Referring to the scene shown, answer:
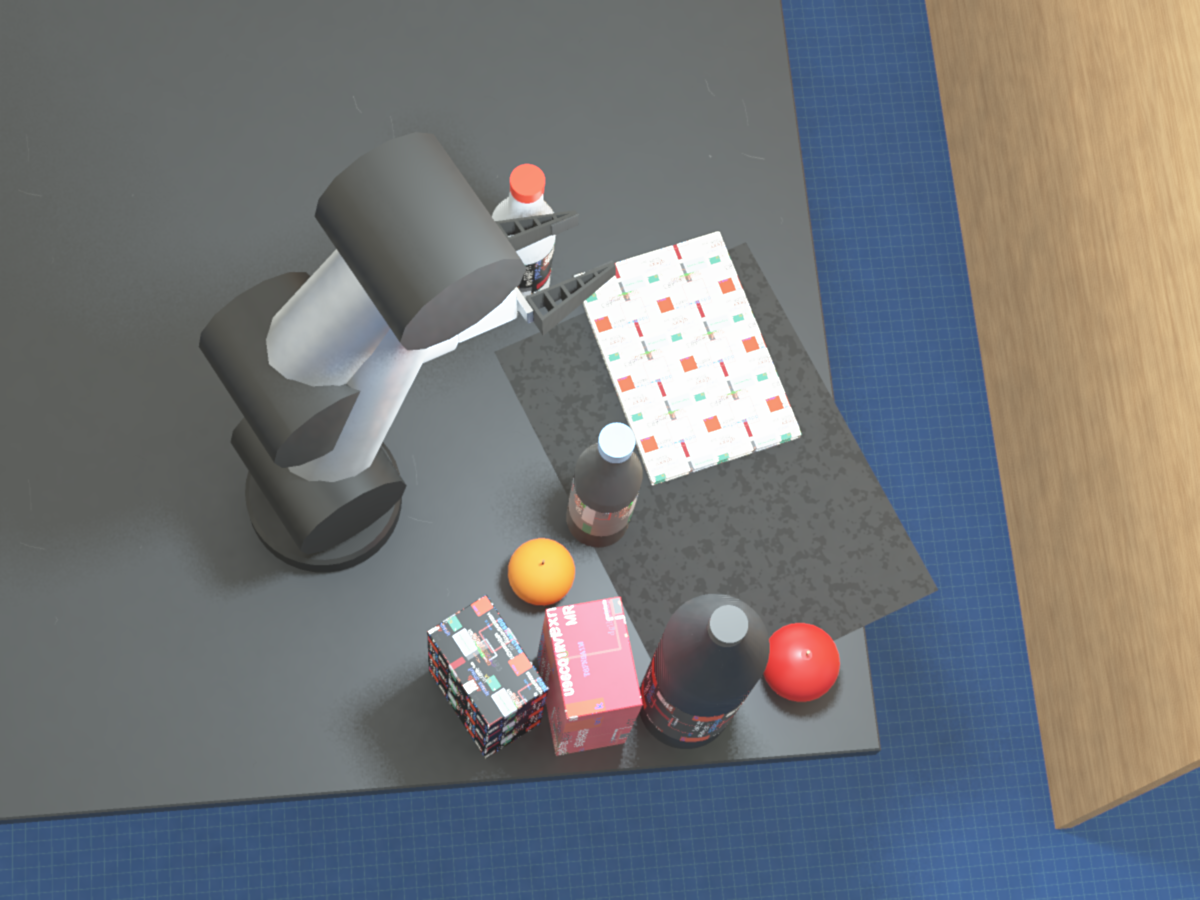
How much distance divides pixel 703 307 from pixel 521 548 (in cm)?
31.3

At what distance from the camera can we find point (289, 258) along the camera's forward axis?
2008 millimetres

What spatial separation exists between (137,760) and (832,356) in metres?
1.225

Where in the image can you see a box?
[486,676]

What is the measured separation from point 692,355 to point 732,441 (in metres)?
0.095

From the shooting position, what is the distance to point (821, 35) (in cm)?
289.8

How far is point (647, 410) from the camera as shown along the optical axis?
197.4 centimetres

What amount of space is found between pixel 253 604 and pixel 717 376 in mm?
492

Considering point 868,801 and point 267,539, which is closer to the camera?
point 267,539

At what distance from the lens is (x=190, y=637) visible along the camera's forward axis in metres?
1.884

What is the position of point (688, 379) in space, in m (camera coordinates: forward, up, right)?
(1.987, 0.068, 0.085)

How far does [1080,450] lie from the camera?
238.2 centimetres

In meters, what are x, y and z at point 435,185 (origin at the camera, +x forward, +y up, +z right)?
(1.485, 0.191, -0.119)

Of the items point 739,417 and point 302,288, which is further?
point 739,417

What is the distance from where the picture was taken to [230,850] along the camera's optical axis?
2489 mm

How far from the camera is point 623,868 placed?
2.516 m

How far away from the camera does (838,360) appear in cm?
274.6

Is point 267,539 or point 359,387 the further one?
point 267,539
